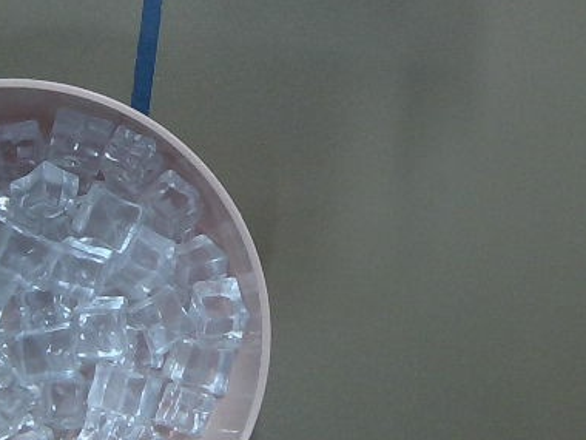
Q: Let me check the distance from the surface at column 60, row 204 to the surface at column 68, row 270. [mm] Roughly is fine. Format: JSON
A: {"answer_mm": 30}
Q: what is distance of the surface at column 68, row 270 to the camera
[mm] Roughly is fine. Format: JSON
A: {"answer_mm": 319}
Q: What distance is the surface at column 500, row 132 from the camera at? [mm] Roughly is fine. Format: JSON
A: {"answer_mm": 389}
